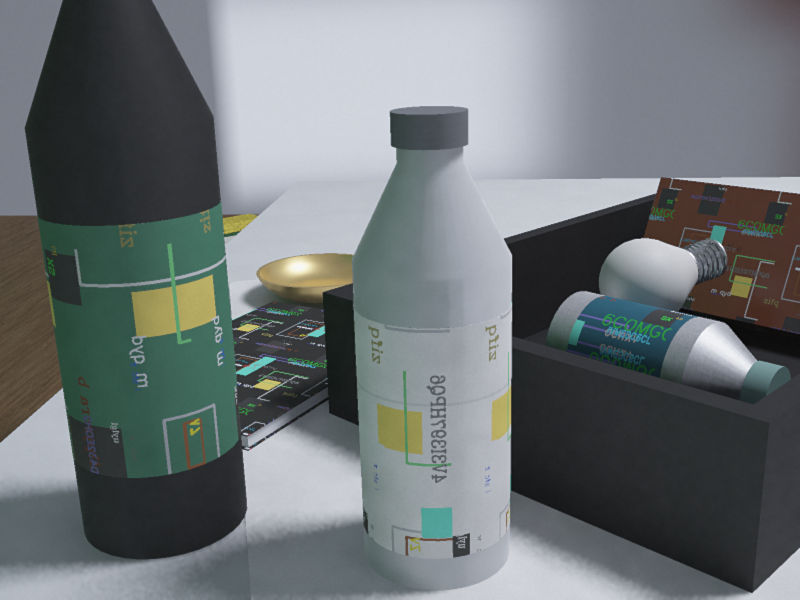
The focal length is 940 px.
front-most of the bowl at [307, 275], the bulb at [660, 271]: the bulb
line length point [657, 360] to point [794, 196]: 8 inches
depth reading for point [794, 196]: 25 inches
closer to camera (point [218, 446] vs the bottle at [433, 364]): the bottle at [433, 364]
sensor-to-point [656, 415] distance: 15 inches
